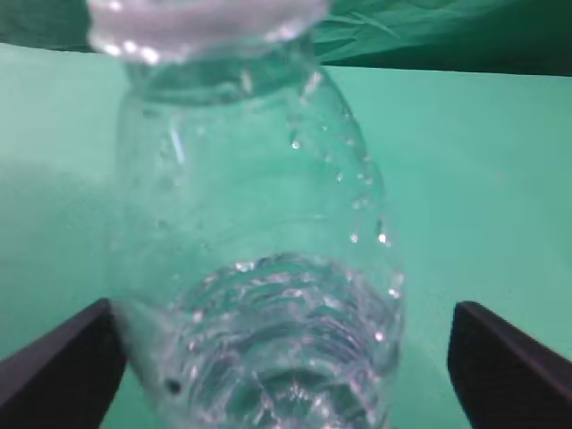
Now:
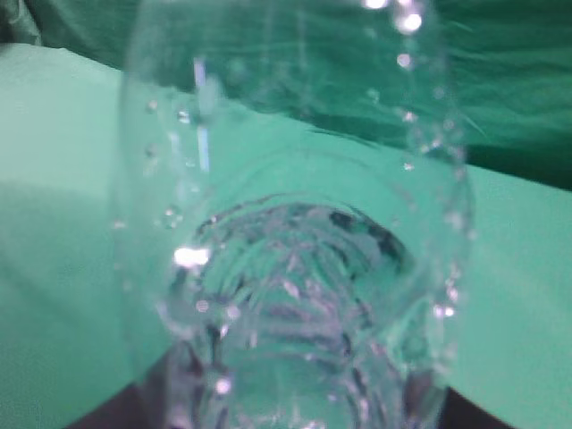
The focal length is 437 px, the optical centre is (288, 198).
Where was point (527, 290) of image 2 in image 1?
[448, 156]
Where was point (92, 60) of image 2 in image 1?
[0, 44]
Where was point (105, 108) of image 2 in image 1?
[18, 82]
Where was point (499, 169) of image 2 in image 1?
[417, 69]
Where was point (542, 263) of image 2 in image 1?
[459, 133]
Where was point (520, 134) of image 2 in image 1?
[429, 29]
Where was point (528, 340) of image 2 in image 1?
[451, 194]
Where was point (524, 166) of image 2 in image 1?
[438, 61]
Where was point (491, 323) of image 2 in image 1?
[416, 187]
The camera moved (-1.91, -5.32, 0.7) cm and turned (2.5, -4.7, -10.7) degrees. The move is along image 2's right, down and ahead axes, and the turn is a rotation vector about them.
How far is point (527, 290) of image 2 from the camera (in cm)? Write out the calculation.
Same point in image 1: (448, 156)
Lens distortion: small
With the camera's turn undone = (448, 156) rotated by (-2.5, 4.7, 10.7) degrees = (493, 209)
Parallax in y = 209 - 290 = -81 px
Pixels from centre = 209 - 198 = 11 px
Depth = (focal length * move down - pixels from centre * move ahead) / parallax = (437 * (-5.32) - 11 * 0.7) / (-81) = (-2324.84 - 7.7) / (-81) = -2332.54 / (-81) = 28.8 cm
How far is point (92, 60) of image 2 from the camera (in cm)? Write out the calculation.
Same point in image 1: (0, 44)
Lens distortion: small
With the camera's turn undone = (0, 44) rotated by (-2.5, 4.7, 10.7) degrees = (82, 27)
Parallax in y = 27 - 60 = -33 px
Pixels from centre = 27 - 198 = -171 px
Depth = (focal length * move down - pixels from centre * move ahead) / parallax = (437 * (-5.32) - (-171) * 0.7) / (-33) = (-2324.84 - (-119.7)) / (-33) = -2205.14 / (-33) = 66.8 cm
